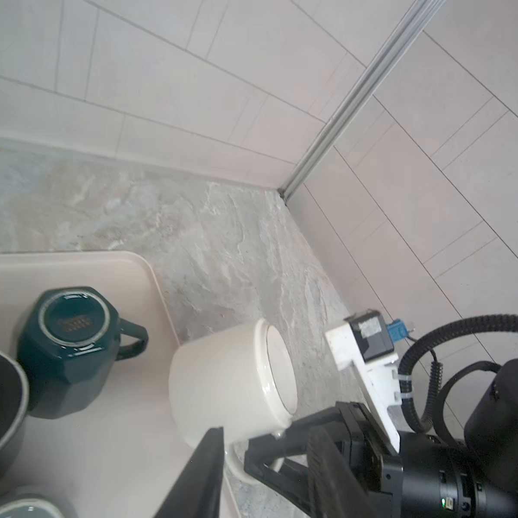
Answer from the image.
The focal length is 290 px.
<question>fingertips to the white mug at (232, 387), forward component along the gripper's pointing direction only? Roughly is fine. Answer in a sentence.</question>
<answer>It's 9 cm.</answer>
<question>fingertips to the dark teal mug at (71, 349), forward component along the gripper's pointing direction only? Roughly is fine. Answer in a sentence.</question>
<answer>It's 10 cm.</answer>
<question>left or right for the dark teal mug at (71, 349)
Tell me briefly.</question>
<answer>Looks like left.</answer>
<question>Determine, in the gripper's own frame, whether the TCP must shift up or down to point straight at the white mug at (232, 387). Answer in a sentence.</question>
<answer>The gripper should go down.</answer>
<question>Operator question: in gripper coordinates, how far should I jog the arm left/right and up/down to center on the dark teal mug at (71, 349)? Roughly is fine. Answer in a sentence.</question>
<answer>Go 14 cm left and 5 cm down.</answer>
